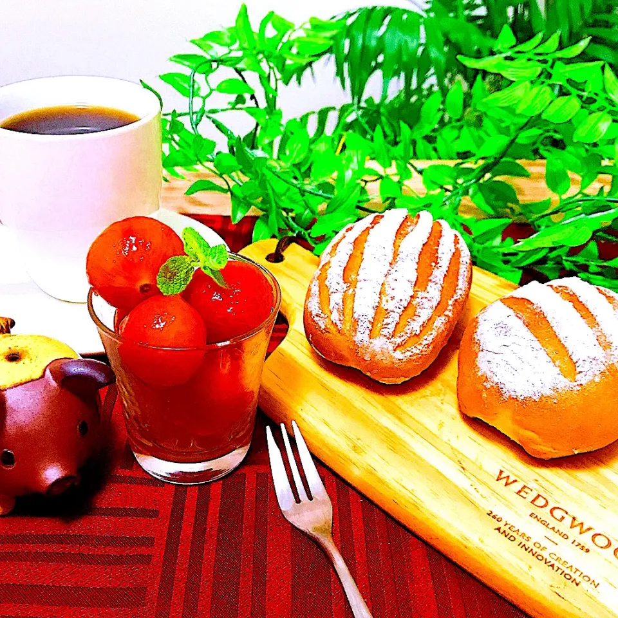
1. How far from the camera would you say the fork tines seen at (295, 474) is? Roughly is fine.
41 cm.
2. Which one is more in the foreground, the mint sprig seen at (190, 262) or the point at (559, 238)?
The mint sprig seen at (190, 262).
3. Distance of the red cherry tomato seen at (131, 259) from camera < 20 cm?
No.
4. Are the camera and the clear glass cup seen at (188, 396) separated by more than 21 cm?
Yes.
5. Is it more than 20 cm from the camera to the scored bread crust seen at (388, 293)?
Yes.
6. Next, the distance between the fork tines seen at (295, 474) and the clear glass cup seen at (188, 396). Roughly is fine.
5 cm.
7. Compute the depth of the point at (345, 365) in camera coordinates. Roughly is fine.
45 cm.
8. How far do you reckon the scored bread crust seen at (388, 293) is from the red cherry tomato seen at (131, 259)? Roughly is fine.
11 cm.
